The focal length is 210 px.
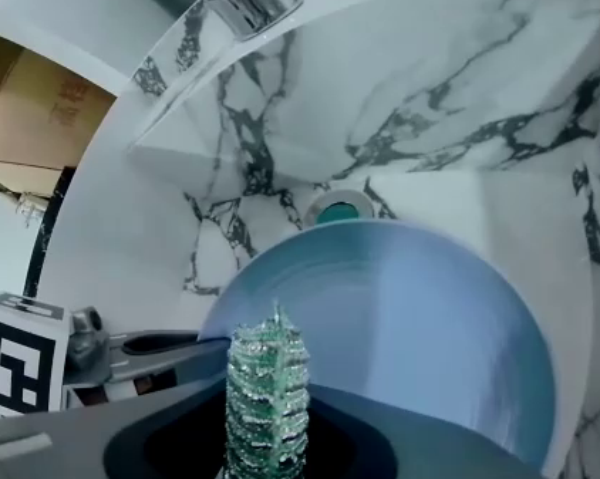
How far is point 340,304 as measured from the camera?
150 millimetres

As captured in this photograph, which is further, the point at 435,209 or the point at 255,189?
the point at 255,189

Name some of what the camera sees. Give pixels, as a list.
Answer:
- green scrubber (263,390)

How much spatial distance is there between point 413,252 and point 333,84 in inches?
4.21

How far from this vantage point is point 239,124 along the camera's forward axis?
15.1cm

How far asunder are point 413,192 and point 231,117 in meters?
0.148

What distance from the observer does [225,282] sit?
0.220 m

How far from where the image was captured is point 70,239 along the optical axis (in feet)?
0.451

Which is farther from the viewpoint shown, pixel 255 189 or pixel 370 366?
pixel 255 189

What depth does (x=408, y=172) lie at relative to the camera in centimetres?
17.4

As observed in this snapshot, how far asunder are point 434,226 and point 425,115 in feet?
0.243

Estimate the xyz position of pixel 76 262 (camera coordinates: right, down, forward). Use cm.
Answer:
(-21.6, 1.3, 14.0)

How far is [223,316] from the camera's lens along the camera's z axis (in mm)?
164

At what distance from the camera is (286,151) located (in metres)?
0.176

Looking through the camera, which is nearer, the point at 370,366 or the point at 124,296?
the point at 370,366

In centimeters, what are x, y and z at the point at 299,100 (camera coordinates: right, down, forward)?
(0.2, -8.8, 12.8)

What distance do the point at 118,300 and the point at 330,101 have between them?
0.874 ft

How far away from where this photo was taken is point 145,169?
0.689 feet
